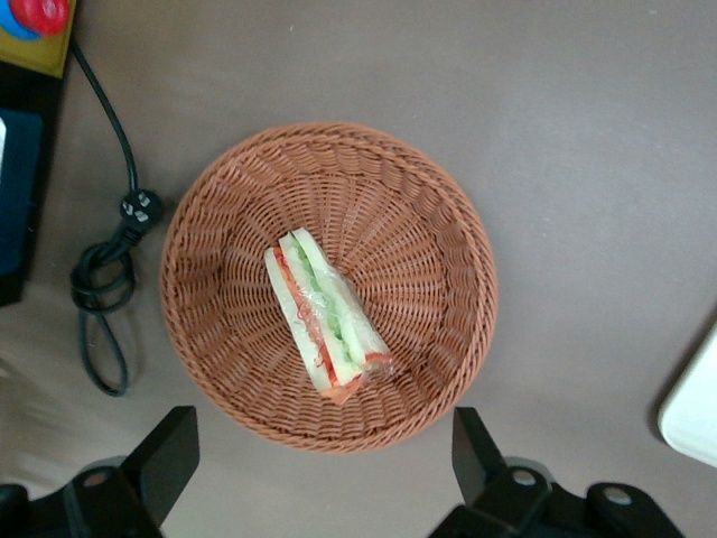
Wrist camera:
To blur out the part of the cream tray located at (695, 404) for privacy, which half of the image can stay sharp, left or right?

left

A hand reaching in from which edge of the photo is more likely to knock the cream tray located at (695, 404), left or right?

right

